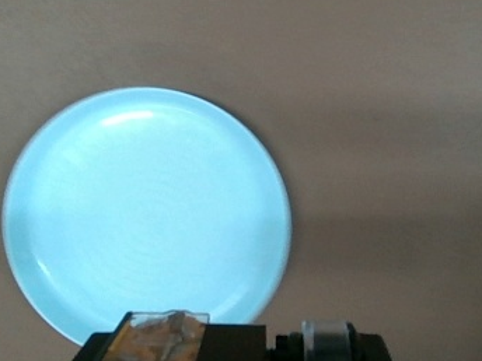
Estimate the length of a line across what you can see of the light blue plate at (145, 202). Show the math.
Physical span ≈ 18.6 cm
Edges: (3, 227), (286, 193)
Span in the image = sqrt((286 - 3)^2 + (227 - 193)^2) = 285 px
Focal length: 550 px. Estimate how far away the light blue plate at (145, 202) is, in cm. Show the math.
Depth = focal length * physical span / span in the image = 550 * 18.6 / 285 = 35.9 cm
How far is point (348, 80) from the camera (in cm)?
37.2
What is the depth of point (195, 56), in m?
0.36
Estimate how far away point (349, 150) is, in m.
0.38
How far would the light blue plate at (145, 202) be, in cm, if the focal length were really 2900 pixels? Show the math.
Depth = focal length * physical span / span in the image = 2900 * 18.6 / 285 = 189.3 cm
